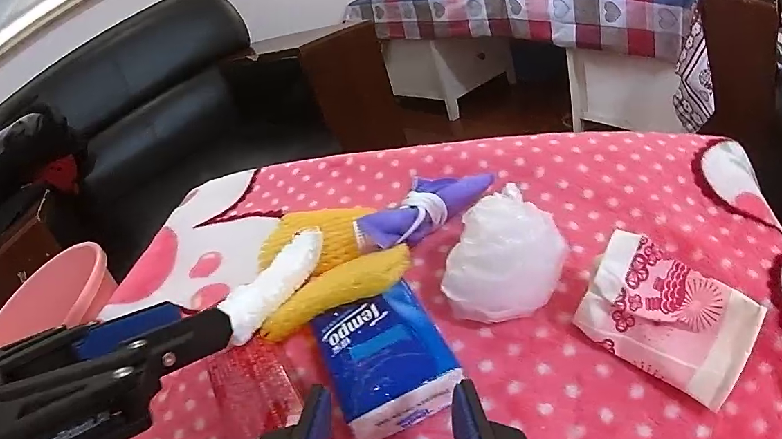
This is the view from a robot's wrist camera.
From which side should air be blown at the pink-printed paper bag at (673, 320) to move it toward the photo's middle, left or right?
right
Which way should the pink-printed paper bag at (673, 320) be pushed to move it toward the middle of the photo, left or right?
left
